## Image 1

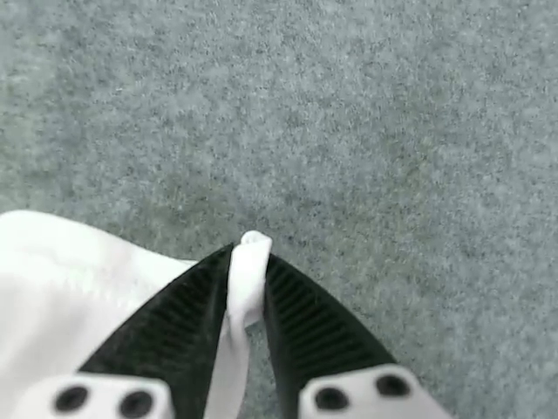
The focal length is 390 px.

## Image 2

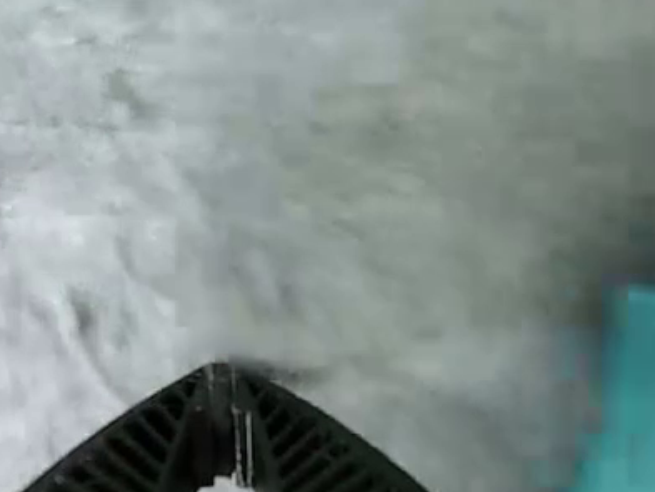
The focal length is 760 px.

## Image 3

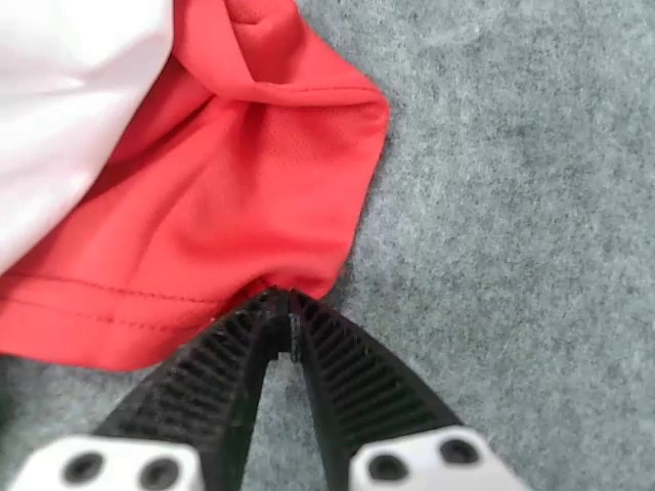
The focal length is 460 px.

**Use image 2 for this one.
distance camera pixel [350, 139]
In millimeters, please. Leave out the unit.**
109

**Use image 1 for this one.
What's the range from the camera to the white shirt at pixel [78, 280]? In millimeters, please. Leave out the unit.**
145

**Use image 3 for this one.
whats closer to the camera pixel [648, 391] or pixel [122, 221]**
pixel [122, 221]

